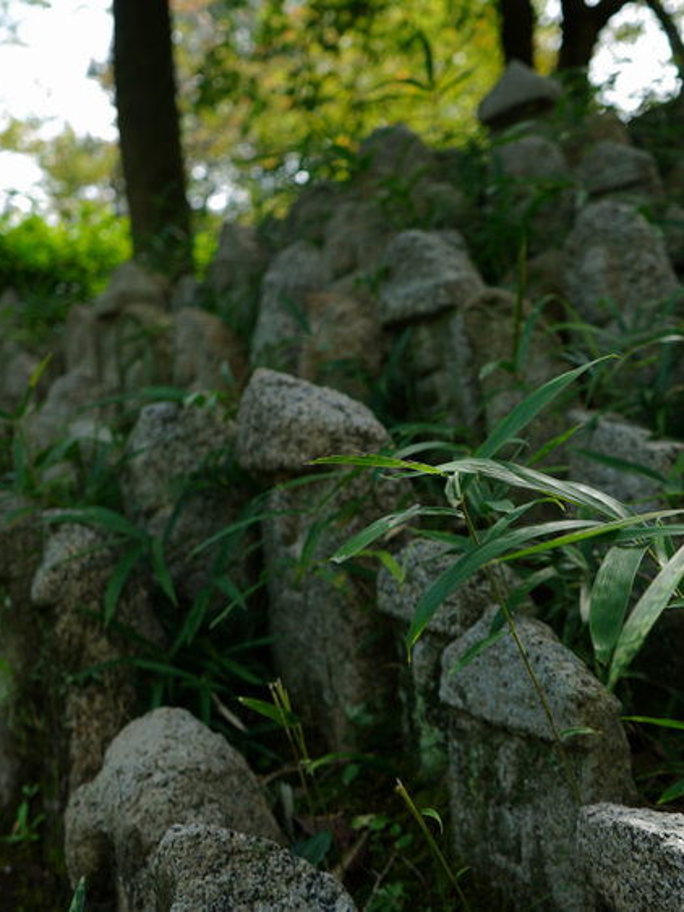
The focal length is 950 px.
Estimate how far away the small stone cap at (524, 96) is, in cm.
330.9
